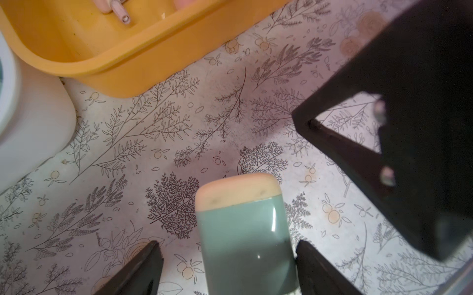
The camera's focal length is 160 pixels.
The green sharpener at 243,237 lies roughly 1.8 cm from the fingertips.
